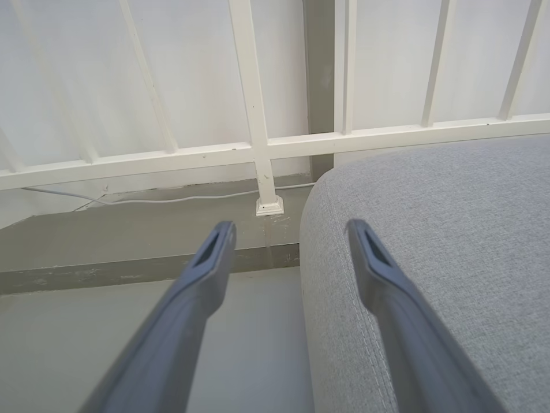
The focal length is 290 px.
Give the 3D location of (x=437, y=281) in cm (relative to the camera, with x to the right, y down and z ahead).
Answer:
(11.4, 5.3, 19.5)

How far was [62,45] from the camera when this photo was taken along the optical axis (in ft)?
2.385

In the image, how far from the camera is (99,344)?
557 millimetres

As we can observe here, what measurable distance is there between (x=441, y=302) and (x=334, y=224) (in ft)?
0.433

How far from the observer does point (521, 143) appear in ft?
1.055

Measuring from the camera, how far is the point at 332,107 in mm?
776

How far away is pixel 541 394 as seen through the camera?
129 millimetres

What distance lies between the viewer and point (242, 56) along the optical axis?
536 millimetres

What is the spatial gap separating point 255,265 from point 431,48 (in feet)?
2.400

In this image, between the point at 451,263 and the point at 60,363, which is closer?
the point at 451,263

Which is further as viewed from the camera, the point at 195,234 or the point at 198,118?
the point at 198,118

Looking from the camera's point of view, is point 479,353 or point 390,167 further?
point 390,167

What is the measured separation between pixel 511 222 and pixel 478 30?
2.514ft

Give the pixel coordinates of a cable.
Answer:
(172, 200)

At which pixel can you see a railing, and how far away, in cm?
[253,114], 59.8 cm

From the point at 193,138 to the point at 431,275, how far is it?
0.816m

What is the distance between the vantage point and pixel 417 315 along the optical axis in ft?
0.223

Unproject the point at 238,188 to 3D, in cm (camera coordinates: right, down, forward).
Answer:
(-10.9, -5.2, 85.0)

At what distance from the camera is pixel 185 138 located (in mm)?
878
